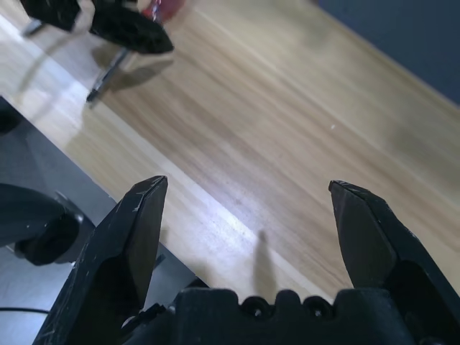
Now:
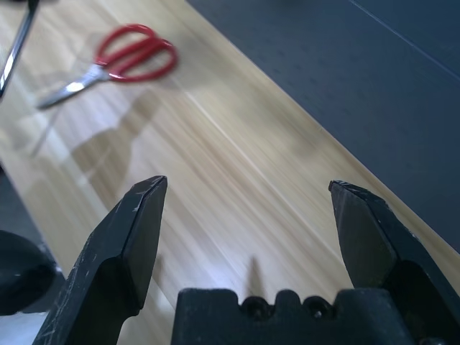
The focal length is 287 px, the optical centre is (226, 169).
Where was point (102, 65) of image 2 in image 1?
out of view
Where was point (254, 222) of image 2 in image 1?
[283, 118]
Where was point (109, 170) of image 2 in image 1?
[125, 92]
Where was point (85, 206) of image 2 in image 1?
[112, 131]
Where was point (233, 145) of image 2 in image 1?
[245, 48]
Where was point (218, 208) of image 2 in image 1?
[245, 111]
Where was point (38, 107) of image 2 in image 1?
[25, 38]
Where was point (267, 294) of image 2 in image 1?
[309, 179]
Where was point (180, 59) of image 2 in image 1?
out of view
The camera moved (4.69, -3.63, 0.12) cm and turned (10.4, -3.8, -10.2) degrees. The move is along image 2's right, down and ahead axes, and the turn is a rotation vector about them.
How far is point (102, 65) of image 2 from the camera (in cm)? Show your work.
Same point in image 1: out of view, so can't triangulate
Depth ≈ 33.0 cm
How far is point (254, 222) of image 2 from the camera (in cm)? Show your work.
Same point in image 1: (283, 118)
Lens distortion: small
Corrected for the turn = (283, 118) rotated by (-10.4, 3.8, 10.2) degrees = (306, 183)
Parallax in x = 306 - 254 = 52 px
Pixels from centre = 306 - 226 = 80 px
Depth = (focal length · move right - pixels from centre · move ahead) / parallax = (287 · 4.69 - 80 · 0.12) / 52 = (1346.03 - 9.6) / 52 = 1336.43 / 52 = 25.7 cm
